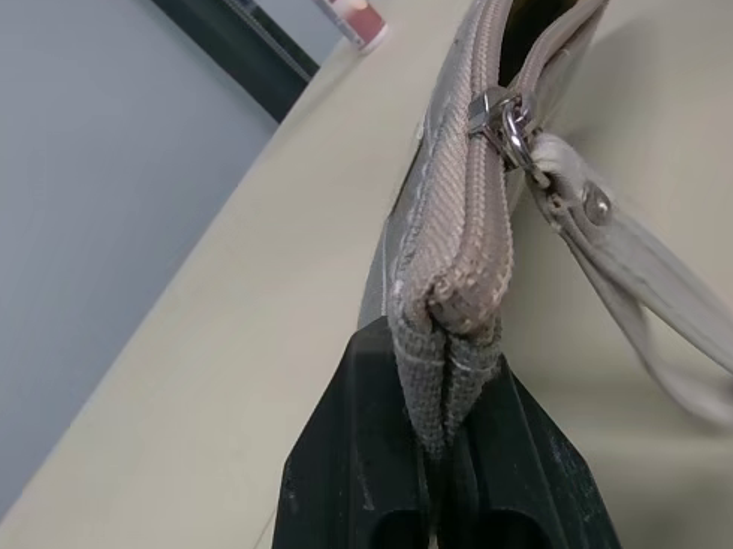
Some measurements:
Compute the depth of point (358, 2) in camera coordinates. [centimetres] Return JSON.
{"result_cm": 58}
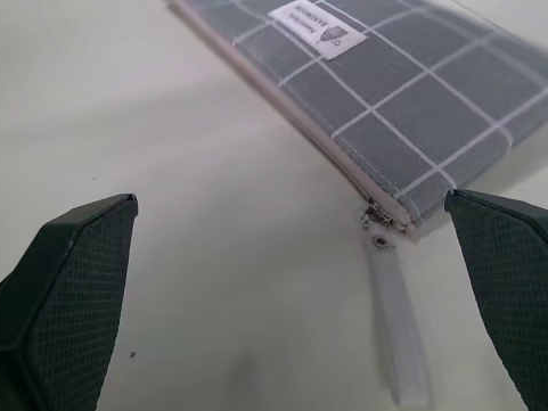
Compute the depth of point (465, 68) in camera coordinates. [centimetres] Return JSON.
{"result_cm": 21}
